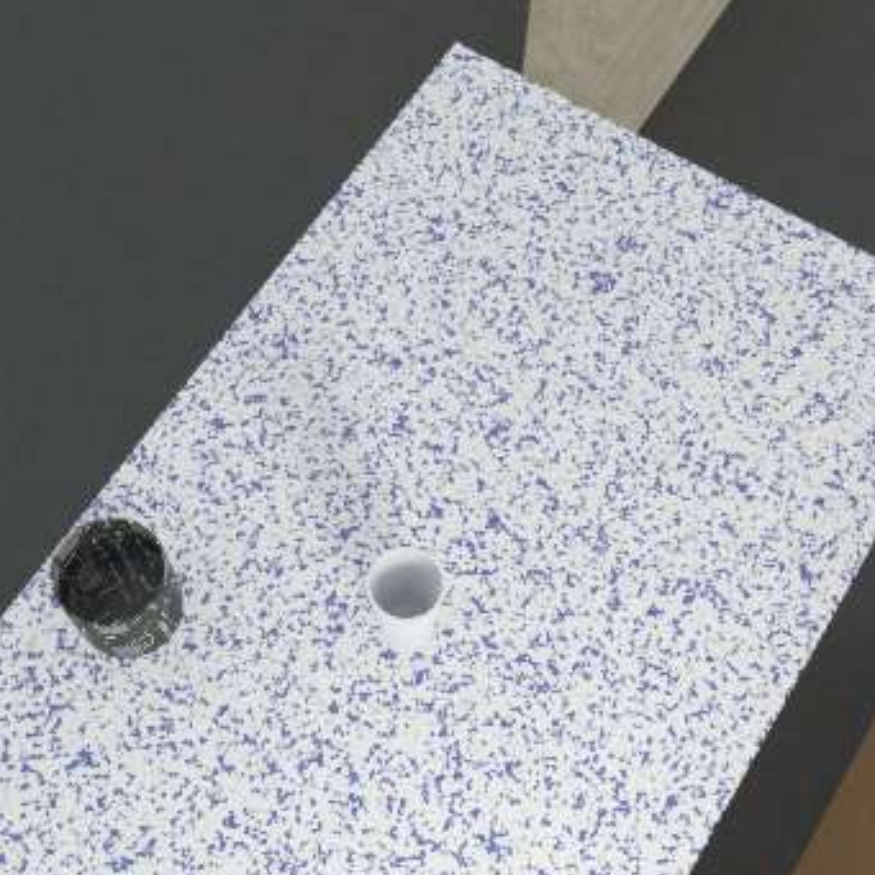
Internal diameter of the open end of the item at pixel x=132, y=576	4 inches
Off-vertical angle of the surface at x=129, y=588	90 deg
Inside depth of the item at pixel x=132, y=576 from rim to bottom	3 inches
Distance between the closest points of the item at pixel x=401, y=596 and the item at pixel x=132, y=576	7 inches
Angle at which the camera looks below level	64 deg
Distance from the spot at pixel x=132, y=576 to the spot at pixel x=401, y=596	10 inches
